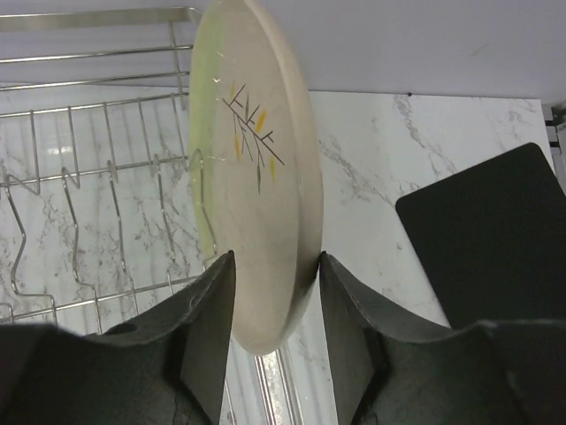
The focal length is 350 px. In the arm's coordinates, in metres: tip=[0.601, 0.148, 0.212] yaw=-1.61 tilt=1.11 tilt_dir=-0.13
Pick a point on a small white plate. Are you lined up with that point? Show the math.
Small white plate: pixel (252, 128)
Spot straight below the gripper: (267, 267)
Offset right in the image ≈ -0.010 m
Offset up in the image ≈ 0.071 m
Image right, in the arm's axes = (cos(yaw), sin(yaw)) = (cos(-1.61), sin(-1.61)) = (-0.039, -0.999)
Image up, in the arm's axes = (-sin(yaw), cos(yaw)) = (0.999, -0.039)
Move = offset right × image right + offset up × image up = -0.010 × (-0.039, -0.999) + 0.071 × (0.999, -0.039) = (0.071, 0.007) m
New position = tip + move = (0.601, 0.148) + (0.071, 0.007) = (0.672, 0.155) m
Distance to move = √(0.071² + 0.007²) = 0.071 m
Lined up (within 0.02 m)? 0.071 ≥ 0.02, so no
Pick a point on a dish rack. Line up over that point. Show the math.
Dish rack: pixel (99, 227)
Spot straight below the gripper: (267, 267)
Offset right in the image ≈ -0.133 m
Offset up in the image ≈ 0.047 m
Image right, in the arm's axes = (cos(yaw), sin(yaw)) = (cos(-1.61), sin(-1.61)) = (-0.039, -0.999)
Image up, in the arm's axes = (-sin(yaw), cos(yaw)) = (0.999, -0.039)
Move = offset right × image right + offset up × image up = -0.133 × (-0.039, -0.999) + 0.047 × (0.999, -0.039) = (0.052, 0.131) m
New position = tip + move = (0.601, 0.148) + (0.052, 0.131) = (0.653, 0.279) m
Distance to move = √(0.052² + 0.131²) = 0.141 m
Already lined up (within 0.02 m)? 0.141 ≥ 0.02, so no
